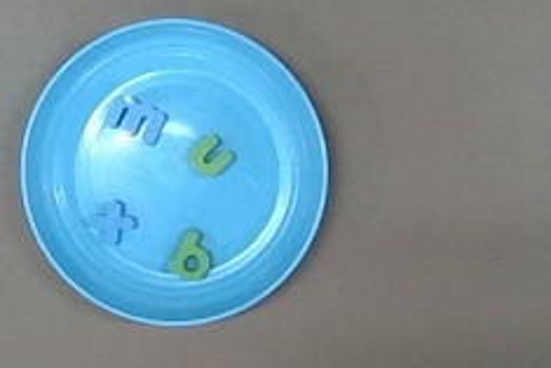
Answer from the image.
Planning a pinch grasp on the blue plate: how wide is it? [mm] Return JSON.
=> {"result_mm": 199}
Let me know the depth of the blue plate. [mm] Return JSON.
=> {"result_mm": 611}
